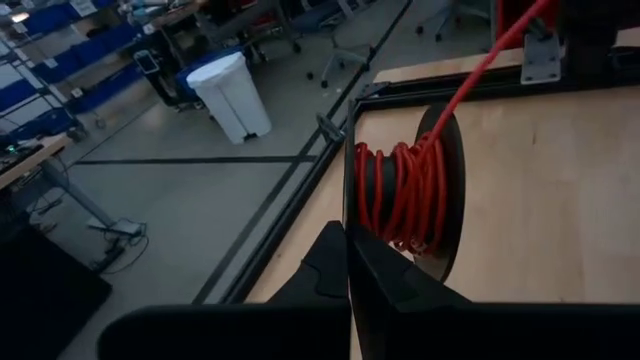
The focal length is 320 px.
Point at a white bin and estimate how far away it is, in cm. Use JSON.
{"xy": [221, 81], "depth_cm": 227.5}
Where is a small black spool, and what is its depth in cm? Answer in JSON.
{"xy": [436, 264], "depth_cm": 12.2}
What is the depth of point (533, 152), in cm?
41.8
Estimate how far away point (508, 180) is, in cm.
39.9
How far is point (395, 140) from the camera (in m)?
0.552
